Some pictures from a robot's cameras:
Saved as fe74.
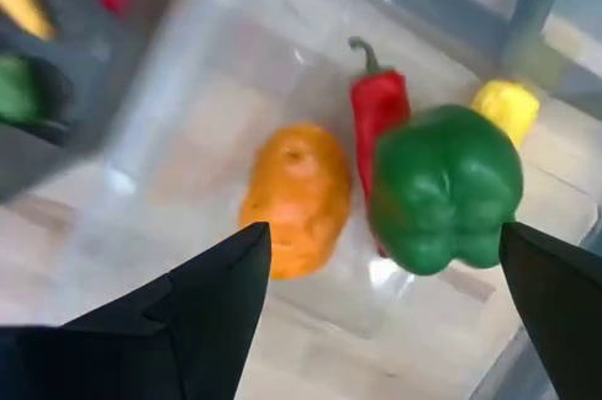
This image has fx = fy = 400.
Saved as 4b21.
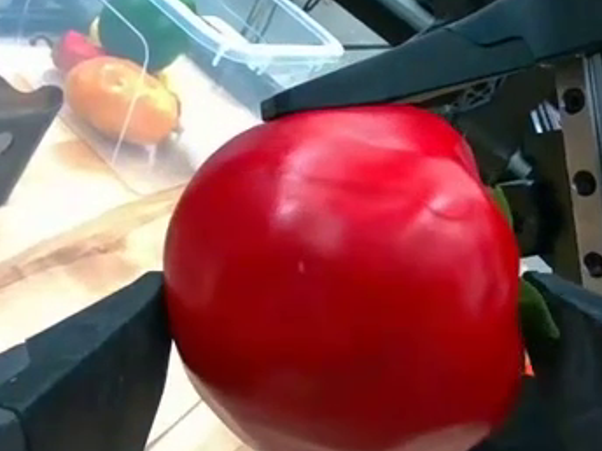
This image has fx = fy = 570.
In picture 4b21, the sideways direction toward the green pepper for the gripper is left.
